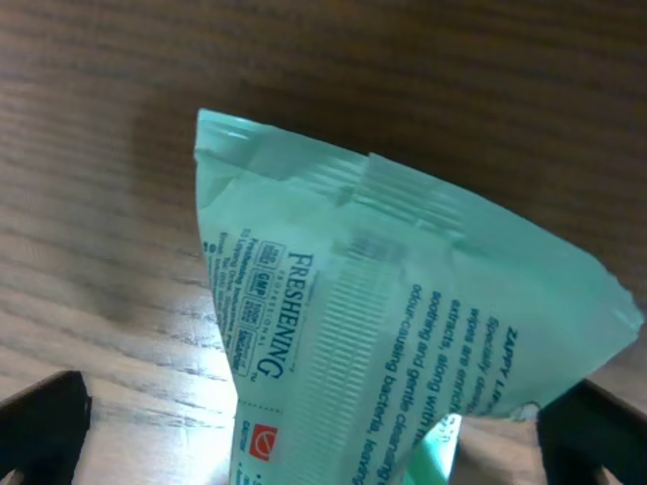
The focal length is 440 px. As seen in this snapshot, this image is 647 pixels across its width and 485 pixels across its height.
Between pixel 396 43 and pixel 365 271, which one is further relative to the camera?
pixel 396 43

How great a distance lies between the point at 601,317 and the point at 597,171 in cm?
3.5

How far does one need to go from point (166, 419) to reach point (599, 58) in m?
0.130

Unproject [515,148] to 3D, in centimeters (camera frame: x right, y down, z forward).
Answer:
(4.0, -1.9, 9.4)

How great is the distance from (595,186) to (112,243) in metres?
0.108

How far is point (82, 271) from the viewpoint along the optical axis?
0.103 metres

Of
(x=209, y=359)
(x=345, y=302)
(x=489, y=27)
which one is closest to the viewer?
(x=345, y=302)

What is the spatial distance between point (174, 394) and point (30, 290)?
0.149 ft

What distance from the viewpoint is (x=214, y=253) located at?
0.074m

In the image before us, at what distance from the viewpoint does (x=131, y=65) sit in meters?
0.088

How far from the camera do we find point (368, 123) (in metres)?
0.092

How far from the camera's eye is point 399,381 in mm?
66

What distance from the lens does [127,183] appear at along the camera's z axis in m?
0.096

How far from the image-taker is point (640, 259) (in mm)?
102

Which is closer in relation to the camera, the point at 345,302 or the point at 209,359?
the point at 345,302

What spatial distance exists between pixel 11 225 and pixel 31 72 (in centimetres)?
3.7

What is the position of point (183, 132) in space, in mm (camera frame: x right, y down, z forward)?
(-30, -24, 93)

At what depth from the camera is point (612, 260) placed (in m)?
0.102

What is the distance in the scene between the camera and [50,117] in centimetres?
9.2

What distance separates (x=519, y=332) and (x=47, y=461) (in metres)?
0.090

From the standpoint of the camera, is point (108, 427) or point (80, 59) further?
point (108, 427)

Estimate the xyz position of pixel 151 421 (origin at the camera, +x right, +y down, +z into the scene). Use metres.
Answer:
(-0.047, 0.049, 0.115)

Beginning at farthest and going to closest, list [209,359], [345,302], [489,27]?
1. [209,359]
2. [489,27]
3. [345,302]
